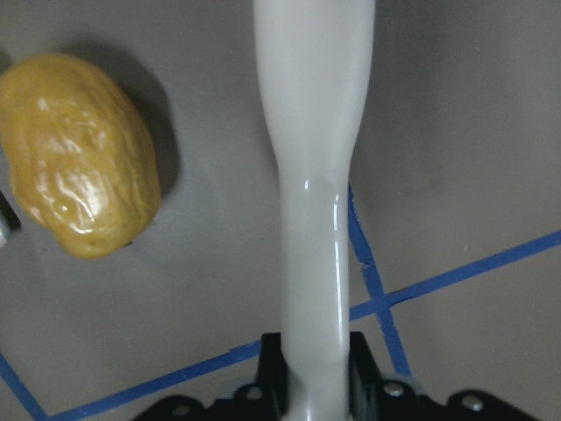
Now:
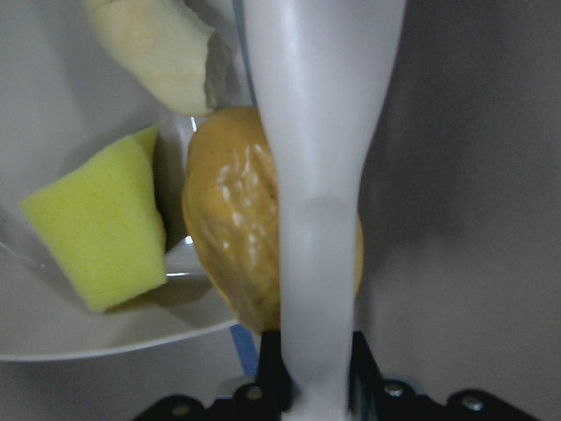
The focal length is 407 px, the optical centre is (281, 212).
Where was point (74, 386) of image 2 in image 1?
out of view
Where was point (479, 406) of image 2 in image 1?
on the gripper
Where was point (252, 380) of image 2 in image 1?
on the gripper
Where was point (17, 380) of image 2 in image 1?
out of view
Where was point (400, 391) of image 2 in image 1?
on the gripper
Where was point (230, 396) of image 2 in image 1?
on the gripper
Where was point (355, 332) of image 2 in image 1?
on the gripper
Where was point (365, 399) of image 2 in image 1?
on the gripper
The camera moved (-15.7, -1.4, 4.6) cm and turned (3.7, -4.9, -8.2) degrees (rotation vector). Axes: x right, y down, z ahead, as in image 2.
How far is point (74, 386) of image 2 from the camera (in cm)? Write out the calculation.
Match in image 1: out of view, so can't triangulate
Depth by eye: about 21.8 cm
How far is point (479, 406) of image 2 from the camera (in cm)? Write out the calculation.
Match in image 1: it moves with the camera, so can't triangulate
Depth by eye: about 10.2 cm
